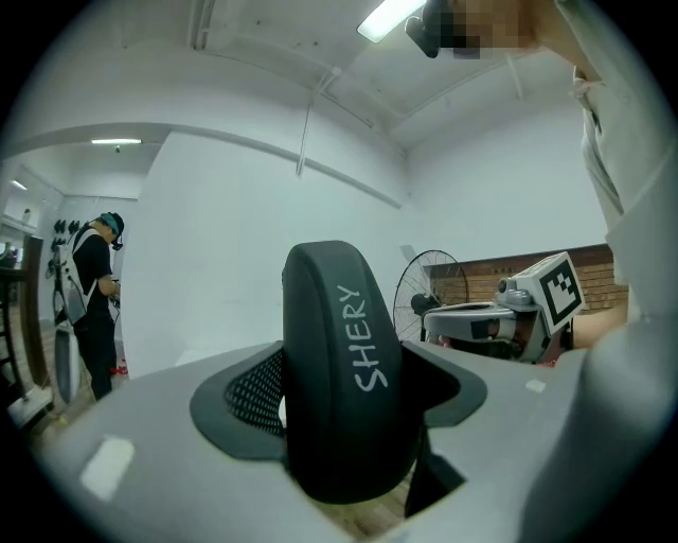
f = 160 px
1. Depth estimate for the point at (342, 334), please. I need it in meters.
Depth: 0.08m.
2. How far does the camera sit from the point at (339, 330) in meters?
Somewhere near 0.08m.
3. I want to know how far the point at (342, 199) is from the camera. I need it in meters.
About 1.27m.
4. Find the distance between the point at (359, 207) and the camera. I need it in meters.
Somewhere near 1.38m.
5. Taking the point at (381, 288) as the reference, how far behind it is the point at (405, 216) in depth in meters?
The point at (405, 216) is 0.26m farther back.
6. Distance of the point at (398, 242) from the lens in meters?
Estimated at 1.68m.
